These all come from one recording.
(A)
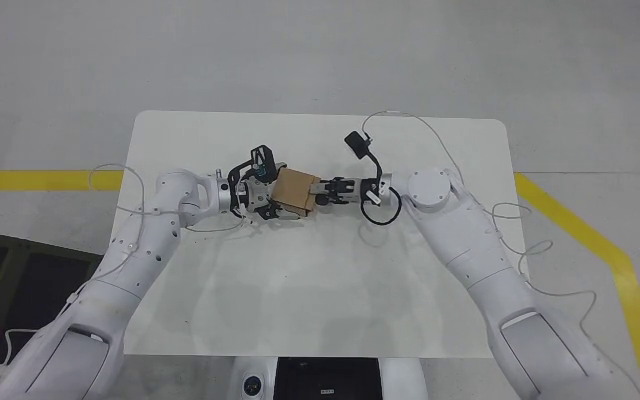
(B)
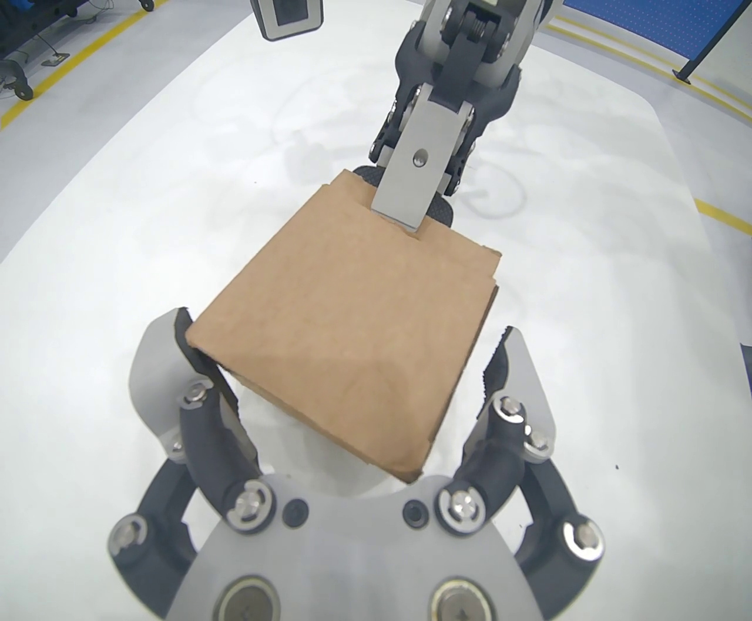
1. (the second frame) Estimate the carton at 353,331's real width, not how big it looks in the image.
8.6 centimetres
